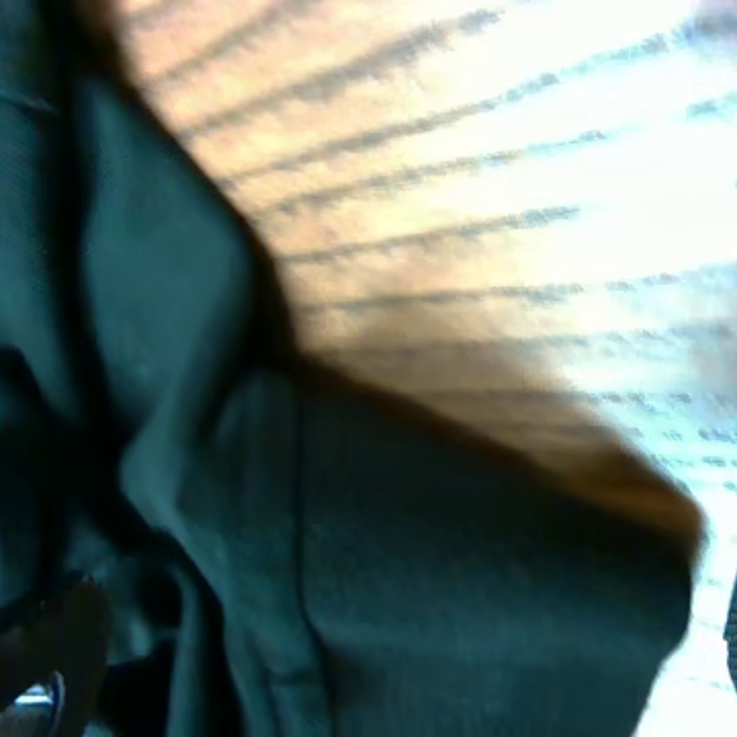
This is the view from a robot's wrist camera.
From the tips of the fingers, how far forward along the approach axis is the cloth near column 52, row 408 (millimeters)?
41 millimeters.

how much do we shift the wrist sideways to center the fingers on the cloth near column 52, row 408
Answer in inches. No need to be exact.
Left: 3 inches.

